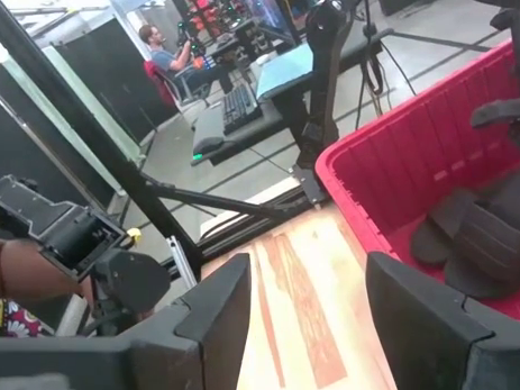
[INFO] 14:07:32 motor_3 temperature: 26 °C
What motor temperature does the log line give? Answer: 26 °C
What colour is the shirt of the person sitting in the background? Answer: The person's shirt is blue.
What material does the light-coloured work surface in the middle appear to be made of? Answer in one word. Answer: Wood
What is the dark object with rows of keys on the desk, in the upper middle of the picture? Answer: A computer keyboard
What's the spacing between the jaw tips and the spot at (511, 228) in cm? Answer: The gap is 41.8 cm.
